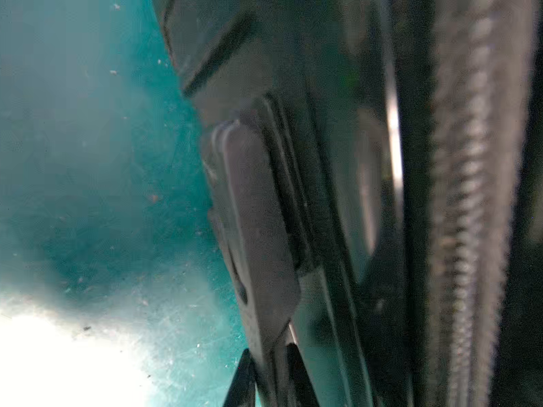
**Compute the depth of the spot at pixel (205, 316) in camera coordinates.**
Depth: 12.6 centimetres.

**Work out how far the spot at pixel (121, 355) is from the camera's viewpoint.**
Depth: 10.4 centimetres.

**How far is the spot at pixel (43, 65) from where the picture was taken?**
Looks like 7.7 centimetres.

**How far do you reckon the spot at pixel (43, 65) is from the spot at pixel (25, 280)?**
About 7.1 centimetres, straight-line.

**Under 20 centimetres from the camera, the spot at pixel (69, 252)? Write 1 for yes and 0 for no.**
1

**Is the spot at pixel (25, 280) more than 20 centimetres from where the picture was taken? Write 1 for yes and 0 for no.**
0

